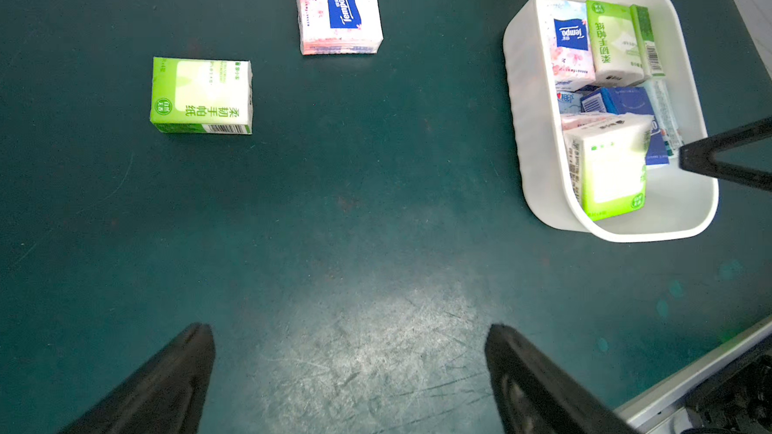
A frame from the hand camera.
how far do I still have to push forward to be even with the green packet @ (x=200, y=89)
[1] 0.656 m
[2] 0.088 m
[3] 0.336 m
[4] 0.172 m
[4]
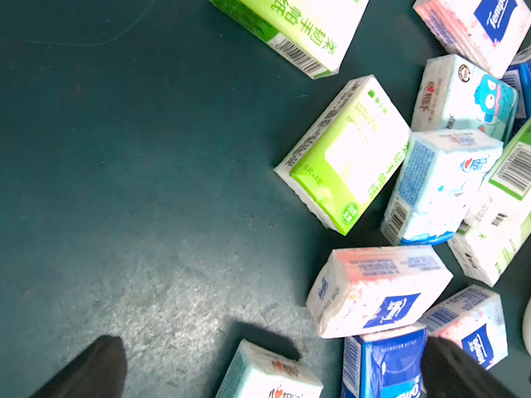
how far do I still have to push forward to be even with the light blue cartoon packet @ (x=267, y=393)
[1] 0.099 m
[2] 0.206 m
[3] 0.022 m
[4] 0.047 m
[4]
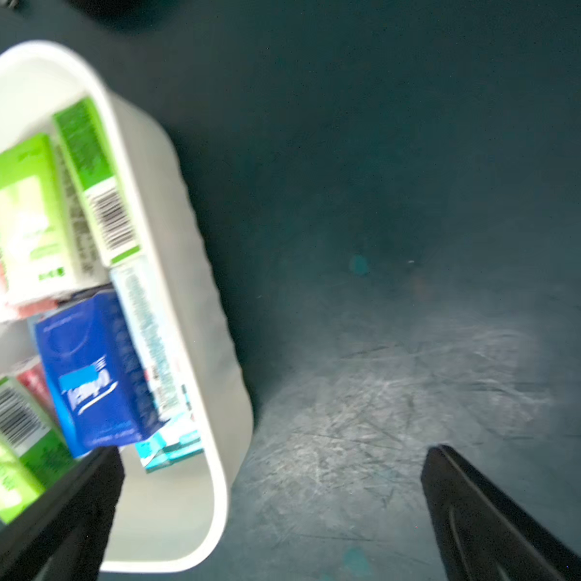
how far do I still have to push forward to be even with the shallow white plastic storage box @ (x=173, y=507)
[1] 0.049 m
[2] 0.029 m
[1]
